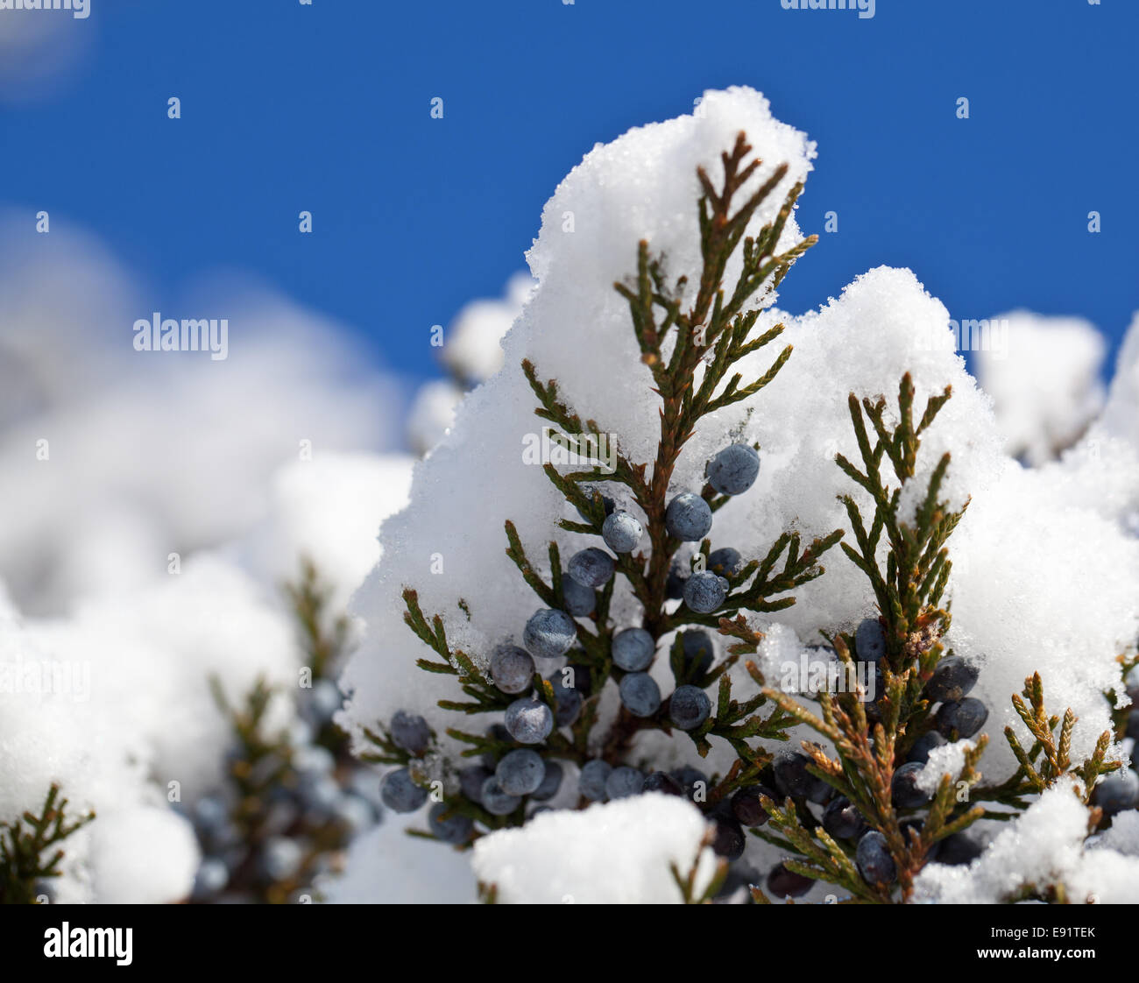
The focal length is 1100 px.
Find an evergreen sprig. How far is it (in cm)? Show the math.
Pixel: (902, 661)
Edge pixels: (861, 898), (907, 374)
Size in pixels = sqrt((907 - 861)**2 + (898 - 374)**2) = 526 px
Real size ~ 6.5 cm
Distance from the camera = focal length * real size / size in pixels = 1100 * 6.5 / 526 = 13.6 cm
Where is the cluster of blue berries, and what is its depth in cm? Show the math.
Pixel: (569, 690)
Edge pixels: (454, 841), (758, 455)
Size in pixels = sqrt((758 - 454)**2 + (841 - 455)**2) = 491 px
Real size ~ 6.6 cm
Distance from the camera = focal length * real size / size in pixels = 1100 * 6.6 / 491 = 14.8 cm
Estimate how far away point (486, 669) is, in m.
0.15
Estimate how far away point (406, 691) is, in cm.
16.6
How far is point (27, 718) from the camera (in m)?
0.17
